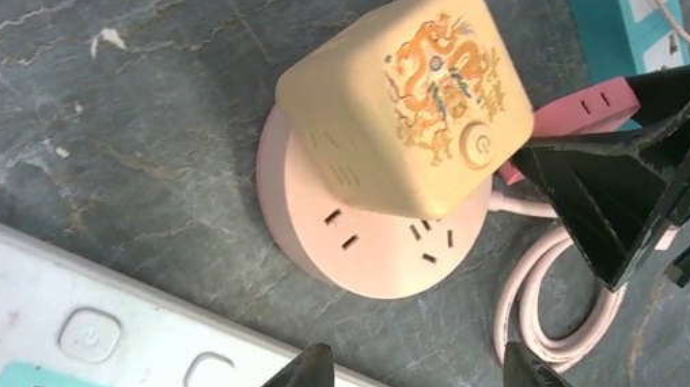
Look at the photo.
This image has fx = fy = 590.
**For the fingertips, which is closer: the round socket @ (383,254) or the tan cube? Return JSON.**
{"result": "tan cube"}

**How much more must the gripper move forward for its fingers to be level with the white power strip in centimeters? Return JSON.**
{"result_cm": 1.2}

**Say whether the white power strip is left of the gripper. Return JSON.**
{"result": true}

